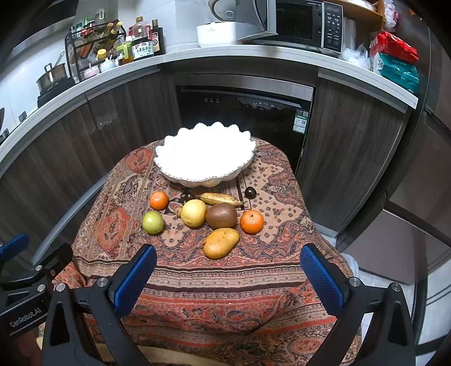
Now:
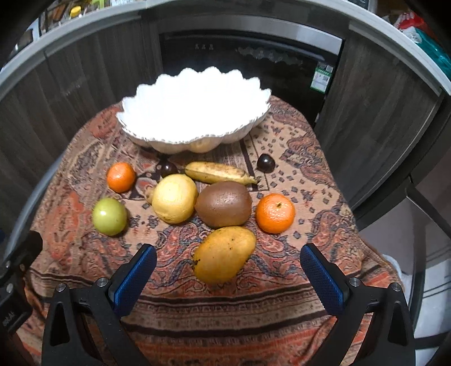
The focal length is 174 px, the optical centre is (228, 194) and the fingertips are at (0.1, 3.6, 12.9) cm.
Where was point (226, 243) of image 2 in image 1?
[221, 235]
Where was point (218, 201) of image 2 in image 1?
[217, 213]
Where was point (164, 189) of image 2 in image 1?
[188, 207]
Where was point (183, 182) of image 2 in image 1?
[199, 203]
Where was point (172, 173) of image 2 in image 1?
[192, 198]
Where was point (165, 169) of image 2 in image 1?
[187, 197]
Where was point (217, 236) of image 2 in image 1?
[216, 232]
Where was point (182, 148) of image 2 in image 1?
[198, 184]
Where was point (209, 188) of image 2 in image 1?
[213, 206]
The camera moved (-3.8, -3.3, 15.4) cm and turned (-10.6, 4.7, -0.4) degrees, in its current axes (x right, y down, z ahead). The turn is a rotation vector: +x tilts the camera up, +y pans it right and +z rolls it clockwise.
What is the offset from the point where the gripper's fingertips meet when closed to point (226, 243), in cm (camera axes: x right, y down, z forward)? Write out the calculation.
Same point in image 1: (221, 235)
Lens distortion: small
Without the rotation = (221, 235) rotated by (10.6, -4.7, 0.4) degrees = (207, 202)
Parallax in y = 202 - 243 = -41 px
Pixels from centre = 202 - 194 = 8 px
Depth = (focal length * move down - pixels from centre * move ahead) / parallax = (174 * (-3.3) - 8 * 15.4) / (-41) = (-574.2 - 123.2) / (-41) = -697.4 / (-41) = 17.0 cm
Right of the camera = (x - centre x) * depth / focal length = (226 - 228) * 17.0 / 174 = -0.2 cm
Down from the camera = (y - centre y) * depth / focal length = (243 - 194) * 17.0 / 174 = 4.8 cm
From the fingertips = (right, down, depth) - fingertips = (-0.2, 4.8, 17.0) - (0.1, 3.6, 12.9) = (-0.3, 1.2, 4.1) cm
Between the fingers? no
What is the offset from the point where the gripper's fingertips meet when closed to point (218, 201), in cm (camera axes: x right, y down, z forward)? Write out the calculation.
Same point in image 1: (217, 213)
Lens distortion: small
Without the rotation = (217, 213) rotated by (10.6, -4.7, 0.4) degrees = (203, 181)
Parallax in y = 181 - 201 = -20 px
Pixels from centre = 181 - 194 = -13 px
Depth = (focal length * move down - pixels from centre * move ahead) / parallax = (174 * (-3.3) - (-13) * 15.4) / (-20) = (-574.2 - (-200.2)) / (-20) = -374 / (-20) = 18.7 cm
Right of the camera = (x - centre x) * depth / focal length = (218 - 228) * 18.7 / 174 = -1.1 cm
Down from the camera = (y - centre y) * depth / focal length = (201 - 194) * 18.7 / 174 = 0.8 cm
From the fingertips = (right, down, depth) - fingertips = (-1.1, 0.8, 18.7) - (0.1, 3.6, 12.9) = (-1.2, -2.8, 5.8) cm
Between the fingers? no
